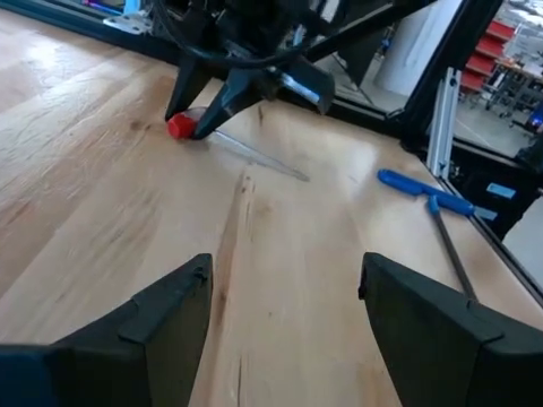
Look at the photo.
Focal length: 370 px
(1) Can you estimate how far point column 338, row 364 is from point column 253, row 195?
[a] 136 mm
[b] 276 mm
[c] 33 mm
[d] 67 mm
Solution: a
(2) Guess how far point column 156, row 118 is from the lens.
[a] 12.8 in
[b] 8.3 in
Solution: a
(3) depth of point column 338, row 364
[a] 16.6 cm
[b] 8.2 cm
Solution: a
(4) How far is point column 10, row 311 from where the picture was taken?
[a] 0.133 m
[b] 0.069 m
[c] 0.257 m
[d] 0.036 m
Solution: a
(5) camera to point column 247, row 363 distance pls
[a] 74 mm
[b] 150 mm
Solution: b
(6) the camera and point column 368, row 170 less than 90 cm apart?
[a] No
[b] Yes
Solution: b
